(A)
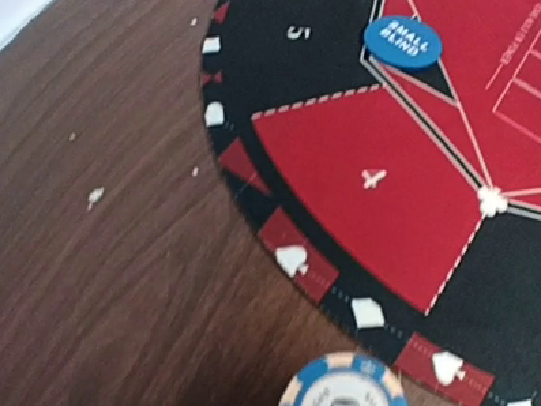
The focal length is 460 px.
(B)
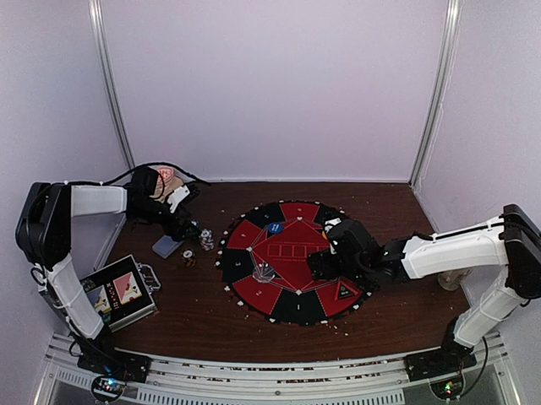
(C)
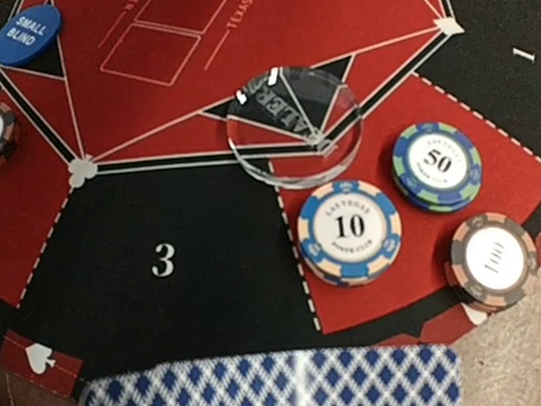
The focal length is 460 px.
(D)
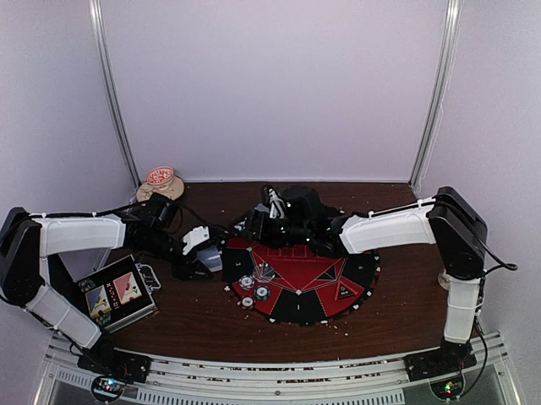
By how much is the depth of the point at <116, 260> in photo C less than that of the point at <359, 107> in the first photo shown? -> 2.2 in
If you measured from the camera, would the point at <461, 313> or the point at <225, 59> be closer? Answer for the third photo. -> the point at <461, 313>
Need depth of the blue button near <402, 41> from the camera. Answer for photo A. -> approximately 10.4 in
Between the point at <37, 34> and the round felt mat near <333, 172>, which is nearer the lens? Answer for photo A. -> the round felt mat near <333, 172>
